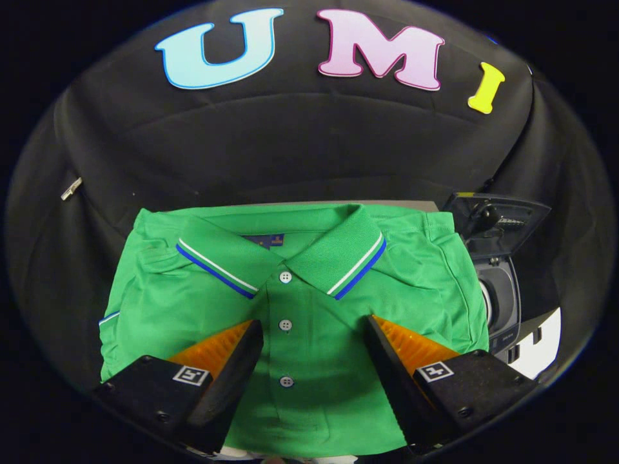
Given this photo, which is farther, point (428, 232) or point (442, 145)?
point (442, 145)

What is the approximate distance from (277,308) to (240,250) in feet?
0.21

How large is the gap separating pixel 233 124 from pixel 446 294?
23.96 inches

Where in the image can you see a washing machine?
(501, 303)

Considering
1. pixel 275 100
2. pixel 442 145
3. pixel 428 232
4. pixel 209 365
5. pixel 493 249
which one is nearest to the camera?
pixel 209 365

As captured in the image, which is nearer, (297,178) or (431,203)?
(431,203)

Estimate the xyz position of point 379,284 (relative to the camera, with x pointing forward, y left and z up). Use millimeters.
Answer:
(158, -56, -48)

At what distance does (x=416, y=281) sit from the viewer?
0.512ft

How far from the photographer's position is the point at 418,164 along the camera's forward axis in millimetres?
644

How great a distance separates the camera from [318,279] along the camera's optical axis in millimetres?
155

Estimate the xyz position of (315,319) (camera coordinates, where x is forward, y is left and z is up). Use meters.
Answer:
(0.141, -0.004, -0.073)

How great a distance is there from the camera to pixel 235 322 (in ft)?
0.47

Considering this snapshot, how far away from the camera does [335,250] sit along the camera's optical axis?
0.537ft

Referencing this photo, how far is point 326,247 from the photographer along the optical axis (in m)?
0.17

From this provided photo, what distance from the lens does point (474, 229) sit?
277mm

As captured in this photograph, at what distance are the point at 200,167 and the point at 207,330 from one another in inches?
23.72

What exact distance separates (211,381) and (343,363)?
94 mm

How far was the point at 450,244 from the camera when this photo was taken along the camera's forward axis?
177mm
